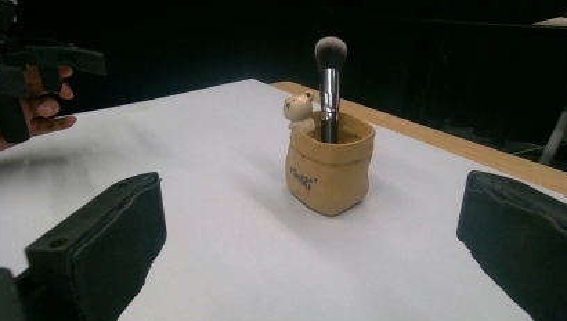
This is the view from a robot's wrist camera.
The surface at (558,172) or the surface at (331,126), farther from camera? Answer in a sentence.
From the camera's viewpoint, the farther of the surface at (558,172) and the surface at (331,126) is the surface at (558,172).
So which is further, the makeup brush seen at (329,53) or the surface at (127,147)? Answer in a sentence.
Checking the makeup brush seen at (329,53) against the surface at (127,147), the farther from the camera turns out to be the surface at (127,147).
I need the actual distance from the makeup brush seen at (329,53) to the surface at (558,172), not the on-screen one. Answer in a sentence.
The makeup brush seen at (329,53) and the surface at (558,172) sit about 323 mm from each other.
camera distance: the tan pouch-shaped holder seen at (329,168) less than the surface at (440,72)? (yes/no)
Yes
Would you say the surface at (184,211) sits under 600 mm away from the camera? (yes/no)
Yes
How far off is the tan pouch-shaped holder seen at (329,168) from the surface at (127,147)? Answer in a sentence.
The tan pouch-shaped holder seen at (329,168) lies at a distance from the surface at (127,147) of about 300 mm.
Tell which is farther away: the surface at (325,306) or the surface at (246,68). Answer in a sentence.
Given the surface at (325,306) and the surface at (246,68), the farther one from the lens is the surface at (246,68).
